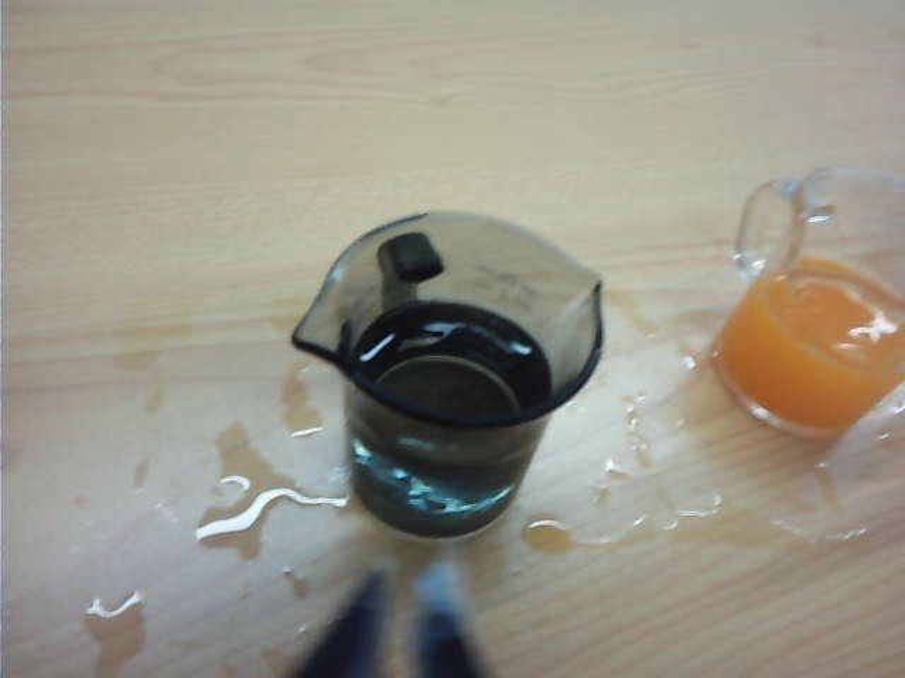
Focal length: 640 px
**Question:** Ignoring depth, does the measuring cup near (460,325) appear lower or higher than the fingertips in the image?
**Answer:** The measuring cup near (460,325) is higher in the image.

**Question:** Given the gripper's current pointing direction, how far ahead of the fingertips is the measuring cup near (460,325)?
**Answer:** 0.083 meters in the pointing direction.

